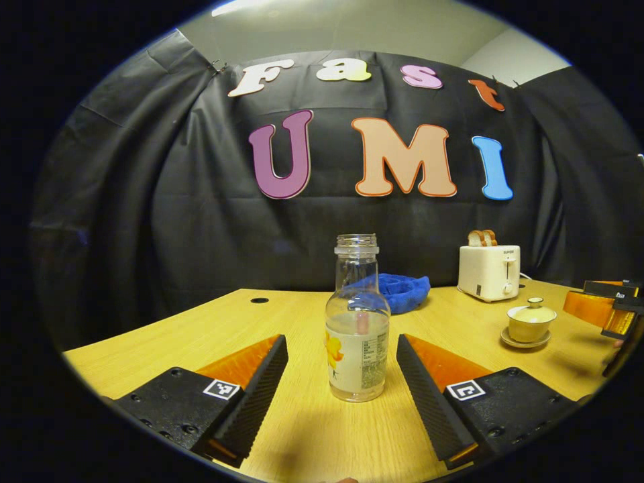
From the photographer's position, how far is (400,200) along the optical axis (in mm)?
595

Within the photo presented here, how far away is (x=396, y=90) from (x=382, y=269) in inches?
30.08

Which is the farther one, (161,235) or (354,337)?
(161,235)

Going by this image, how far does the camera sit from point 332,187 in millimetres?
612

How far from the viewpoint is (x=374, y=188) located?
592 mm

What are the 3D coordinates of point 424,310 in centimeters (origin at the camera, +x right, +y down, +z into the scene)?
(23.0, 17.8, 42.3)

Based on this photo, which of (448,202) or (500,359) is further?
(448,202)

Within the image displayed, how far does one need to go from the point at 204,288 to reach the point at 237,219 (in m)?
0.296

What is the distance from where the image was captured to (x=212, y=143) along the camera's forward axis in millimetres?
667

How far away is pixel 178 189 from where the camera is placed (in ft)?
2.200

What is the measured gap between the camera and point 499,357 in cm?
17.0

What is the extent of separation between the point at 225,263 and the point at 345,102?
0.748 m

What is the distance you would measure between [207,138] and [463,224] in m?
0.991

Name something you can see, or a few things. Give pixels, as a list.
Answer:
- water bottle [357,329]

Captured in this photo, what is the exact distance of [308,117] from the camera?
619 mm

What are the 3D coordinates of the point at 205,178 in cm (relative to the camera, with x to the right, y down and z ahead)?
(-42.4, -25.4, 66.4)

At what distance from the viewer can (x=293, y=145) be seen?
2.048 feet

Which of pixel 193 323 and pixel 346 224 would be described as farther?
pixel 346 224
